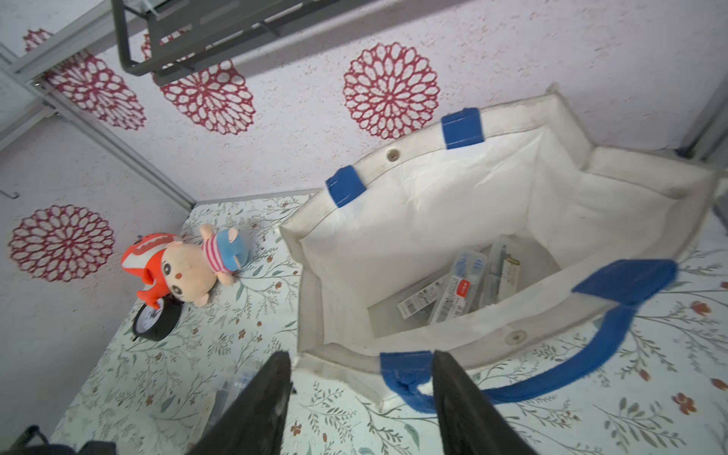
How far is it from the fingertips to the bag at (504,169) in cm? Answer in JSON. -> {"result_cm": 27.9}
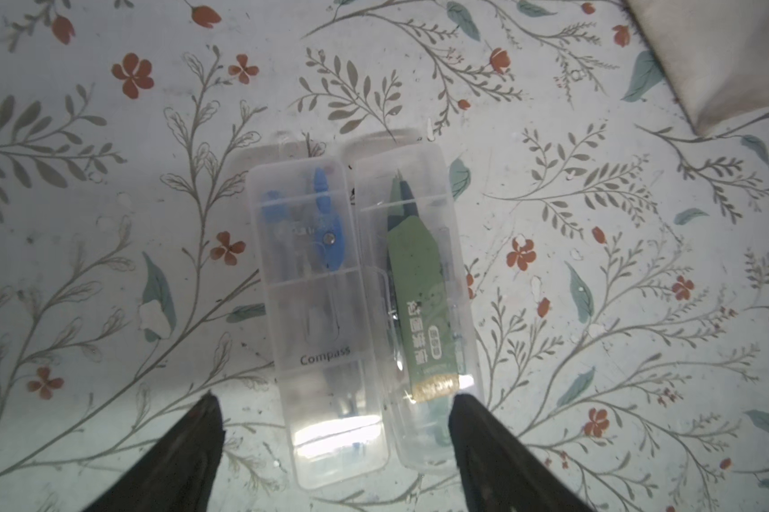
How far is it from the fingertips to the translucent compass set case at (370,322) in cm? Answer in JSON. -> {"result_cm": 3.6}
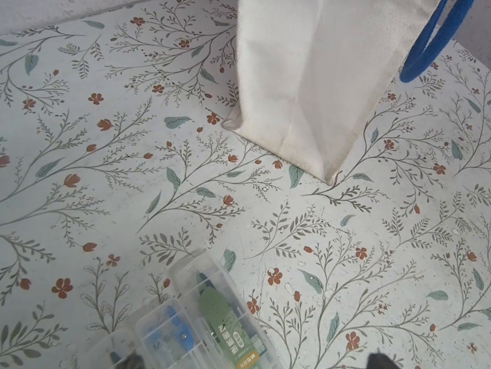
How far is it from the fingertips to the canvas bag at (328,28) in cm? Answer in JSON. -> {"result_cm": 22.4}
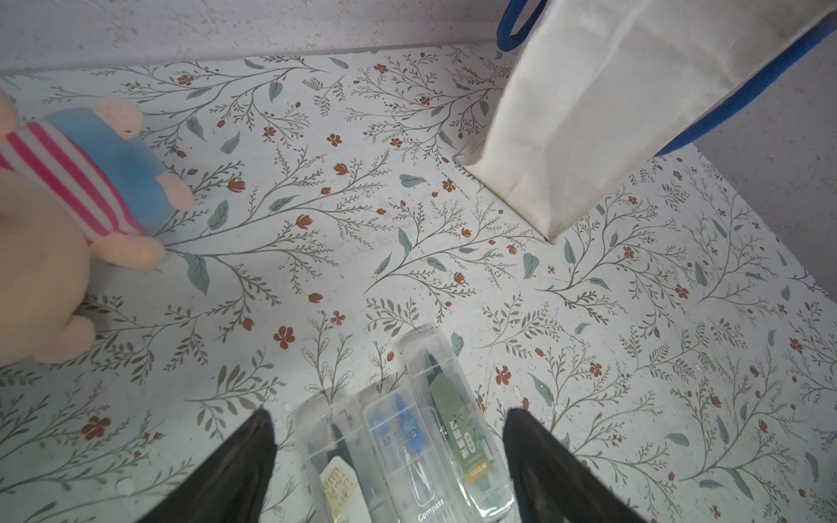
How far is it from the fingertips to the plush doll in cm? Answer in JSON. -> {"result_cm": 23.9}
